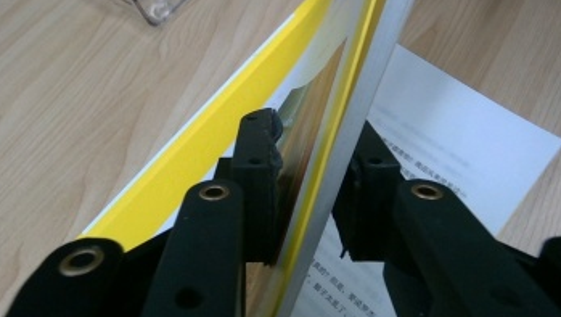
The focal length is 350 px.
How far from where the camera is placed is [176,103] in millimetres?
221

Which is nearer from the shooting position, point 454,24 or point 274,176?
point 274,176

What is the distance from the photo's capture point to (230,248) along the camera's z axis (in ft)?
0.20

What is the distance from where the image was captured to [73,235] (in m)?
0.19

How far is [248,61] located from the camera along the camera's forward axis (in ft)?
0.71

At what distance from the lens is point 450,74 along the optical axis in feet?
0.64

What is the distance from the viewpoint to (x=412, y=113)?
190 mm

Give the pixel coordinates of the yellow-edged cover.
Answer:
[356, 52]

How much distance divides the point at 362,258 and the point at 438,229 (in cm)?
2.6

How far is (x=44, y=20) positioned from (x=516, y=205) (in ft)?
1.18

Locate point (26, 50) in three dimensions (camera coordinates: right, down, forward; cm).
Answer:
(-20.3, -8.6, 27.3)

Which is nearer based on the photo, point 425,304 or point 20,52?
point 425,304

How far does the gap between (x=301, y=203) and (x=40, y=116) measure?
0.23 m

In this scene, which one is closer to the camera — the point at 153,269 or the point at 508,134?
the point at 153,269

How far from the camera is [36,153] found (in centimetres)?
22.3

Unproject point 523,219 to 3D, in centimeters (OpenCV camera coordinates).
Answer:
(10.9, 2.8, 15.8)

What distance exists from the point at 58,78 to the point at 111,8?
7.3cm

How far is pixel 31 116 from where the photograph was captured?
239 millimetres
